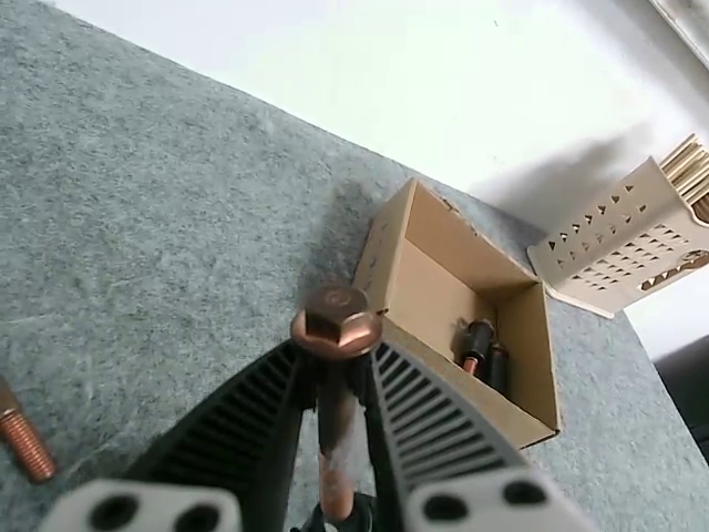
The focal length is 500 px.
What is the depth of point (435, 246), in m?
0.432
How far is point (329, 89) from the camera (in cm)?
42.5
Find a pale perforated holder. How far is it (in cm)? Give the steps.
Pixel: (636, 238)
Edges: (555, 297), (687, 205)
Size in the image = sqrt((687 - 555)^2 + (297 - 205)^2) = 161 px
Real size ≈ 15.6 cm
Depth = focal length * real size / size in the image = 500 * 15.6 / 161 = 48.4 cm
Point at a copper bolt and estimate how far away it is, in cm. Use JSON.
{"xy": [18, 432], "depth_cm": 18.6}
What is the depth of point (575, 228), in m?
0.536
